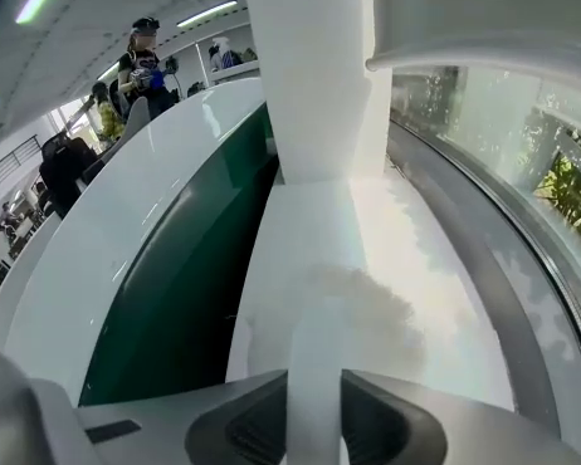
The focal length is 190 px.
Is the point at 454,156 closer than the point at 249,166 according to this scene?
Yes

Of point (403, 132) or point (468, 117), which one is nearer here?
point (468, 117)

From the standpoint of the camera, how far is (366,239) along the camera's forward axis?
0.224 meters

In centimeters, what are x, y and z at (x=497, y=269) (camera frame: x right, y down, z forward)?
(18.4, 2.4, 11.0)

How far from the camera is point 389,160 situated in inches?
14.33

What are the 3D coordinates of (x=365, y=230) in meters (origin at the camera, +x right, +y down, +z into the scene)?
(0.096, -0.005, 0.236)

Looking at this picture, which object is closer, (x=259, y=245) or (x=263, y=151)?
(x=259, y=245)

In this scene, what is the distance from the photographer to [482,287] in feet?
0.415

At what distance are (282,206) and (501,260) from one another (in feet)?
0.975

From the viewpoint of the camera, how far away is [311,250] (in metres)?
0.232

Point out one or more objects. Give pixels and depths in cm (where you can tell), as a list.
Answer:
- white ledge (437, 259): 17.6 cm
- flat white handle (313, 361)
- white post (303, 58)

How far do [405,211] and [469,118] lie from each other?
0.928 ft

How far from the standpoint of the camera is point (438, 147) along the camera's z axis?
0.298m

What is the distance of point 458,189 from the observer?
0.642ft

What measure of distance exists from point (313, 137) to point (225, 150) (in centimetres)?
14.2

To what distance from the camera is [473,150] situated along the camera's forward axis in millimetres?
260

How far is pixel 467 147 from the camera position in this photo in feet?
0.907

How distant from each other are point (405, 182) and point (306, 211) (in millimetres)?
182
